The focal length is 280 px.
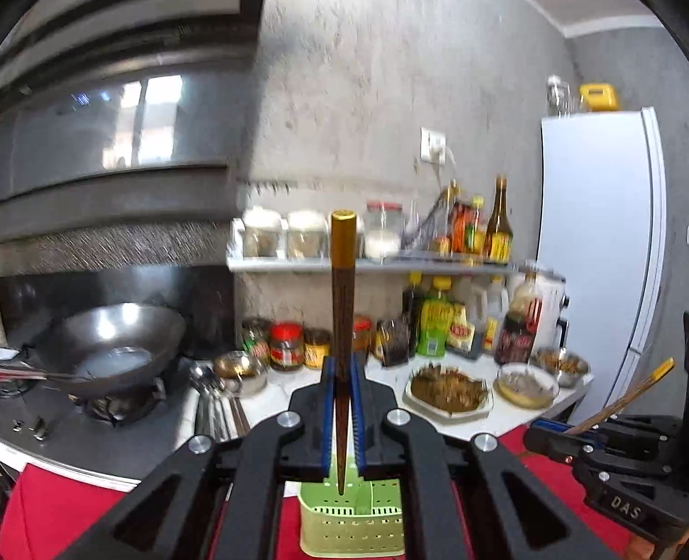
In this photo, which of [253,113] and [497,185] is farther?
[497,185]

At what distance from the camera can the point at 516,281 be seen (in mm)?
768

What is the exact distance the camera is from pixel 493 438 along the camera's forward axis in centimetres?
6.3

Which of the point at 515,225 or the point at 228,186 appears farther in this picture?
the point at 515,225

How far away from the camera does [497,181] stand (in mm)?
727

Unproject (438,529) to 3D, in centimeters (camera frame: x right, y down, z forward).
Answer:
(1.9, 4.9, 3.7)

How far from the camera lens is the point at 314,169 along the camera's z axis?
0.656 m

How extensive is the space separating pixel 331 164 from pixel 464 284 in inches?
20.33

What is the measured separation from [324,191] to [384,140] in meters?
0.223

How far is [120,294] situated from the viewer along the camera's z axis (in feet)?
1.829

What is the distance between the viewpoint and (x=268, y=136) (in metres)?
0.602

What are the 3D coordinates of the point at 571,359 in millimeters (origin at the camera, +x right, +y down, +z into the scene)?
(736, 241, 662)

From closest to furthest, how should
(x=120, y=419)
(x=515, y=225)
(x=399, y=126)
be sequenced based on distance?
(x=120, y=419) < (x=399, y=126) < (x=515, y=225)

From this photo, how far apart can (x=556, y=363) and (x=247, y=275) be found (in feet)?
3.049

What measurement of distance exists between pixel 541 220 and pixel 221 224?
3.784 ft

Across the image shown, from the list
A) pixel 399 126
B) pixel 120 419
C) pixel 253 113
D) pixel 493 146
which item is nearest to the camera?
pixel 120 419

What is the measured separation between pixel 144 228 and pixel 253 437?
2.268 feet

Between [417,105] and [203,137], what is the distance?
1.917ft

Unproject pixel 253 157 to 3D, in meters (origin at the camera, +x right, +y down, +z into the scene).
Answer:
(-0.215, -0.295, 0.604)

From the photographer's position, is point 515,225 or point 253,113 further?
point 515,225

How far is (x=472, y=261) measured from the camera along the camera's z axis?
28.52 inches

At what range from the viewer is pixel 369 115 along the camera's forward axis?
662 mm

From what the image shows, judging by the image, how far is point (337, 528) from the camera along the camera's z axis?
19.7cm
